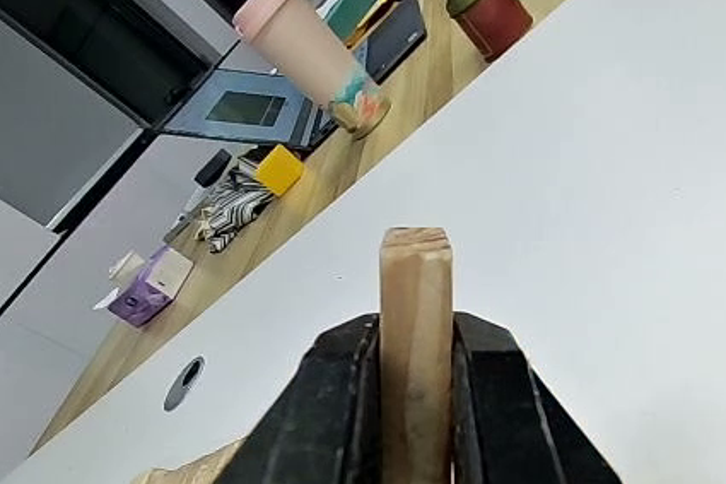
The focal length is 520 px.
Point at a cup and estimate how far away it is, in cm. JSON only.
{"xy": [277, 21], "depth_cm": 54.1}
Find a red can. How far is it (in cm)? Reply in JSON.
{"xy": [482, 0], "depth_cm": 42.6}
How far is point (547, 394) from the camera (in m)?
0.07
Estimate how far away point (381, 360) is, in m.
0.08
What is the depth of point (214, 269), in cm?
78.2
